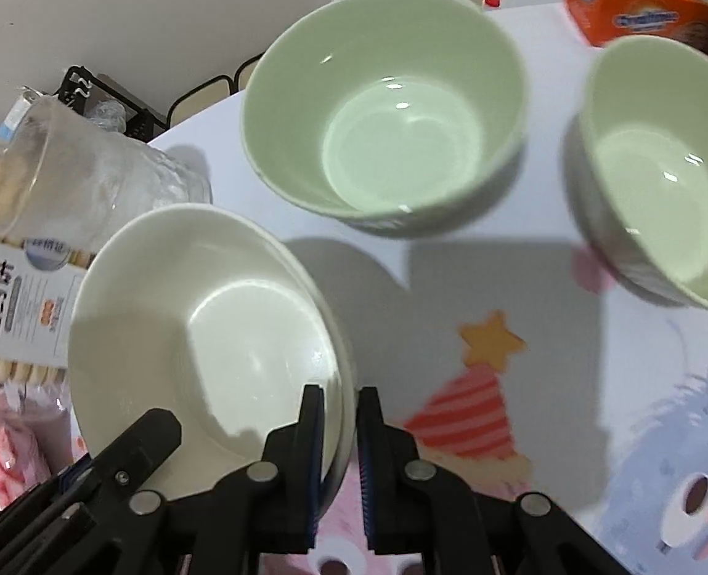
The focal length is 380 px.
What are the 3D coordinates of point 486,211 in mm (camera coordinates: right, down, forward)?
(62, -36, 169)

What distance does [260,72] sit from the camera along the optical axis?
146 mm

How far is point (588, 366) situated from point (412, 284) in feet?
0.303

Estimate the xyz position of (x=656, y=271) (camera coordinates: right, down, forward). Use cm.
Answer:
(10.0, -0.6, 9.5)

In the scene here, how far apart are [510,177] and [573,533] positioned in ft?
0.511

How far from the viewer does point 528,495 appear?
2.53 inches

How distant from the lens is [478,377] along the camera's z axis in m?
0.160

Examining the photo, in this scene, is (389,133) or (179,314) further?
(389,133)

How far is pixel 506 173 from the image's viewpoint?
6.60 inches

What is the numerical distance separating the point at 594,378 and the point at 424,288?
0.301 feet

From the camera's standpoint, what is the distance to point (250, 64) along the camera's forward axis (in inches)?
31.24

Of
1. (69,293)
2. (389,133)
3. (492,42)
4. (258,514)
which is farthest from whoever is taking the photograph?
(69,293)

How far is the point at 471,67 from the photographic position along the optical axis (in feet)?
0.479

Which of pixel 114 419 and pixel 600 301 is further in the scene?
pixel 600 301

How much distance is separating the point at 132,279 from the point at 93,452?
68mm

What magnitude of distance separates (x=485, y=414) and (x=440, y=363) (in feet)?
0.104

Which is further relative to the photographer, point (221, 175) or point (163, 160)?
point (221, 175)

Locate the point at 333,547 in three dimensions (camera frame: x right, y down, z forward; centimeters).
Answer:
(-1.0, 13.8, 16.7)

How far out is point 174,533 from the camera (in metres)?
0.057

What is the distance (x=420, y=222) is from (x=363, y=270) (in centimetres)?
4.1

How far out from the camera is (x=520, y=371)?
0.155 m

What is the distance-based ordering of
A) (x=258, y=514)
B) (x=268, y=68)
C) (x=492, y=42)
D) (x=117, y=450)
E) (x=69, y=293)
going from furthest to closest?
(x=69, y=293), (x=268, y=68), (x=492, y=42), (x=117, y=450), (x=258, y=514)

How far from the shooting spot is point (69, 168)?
0.411 ft
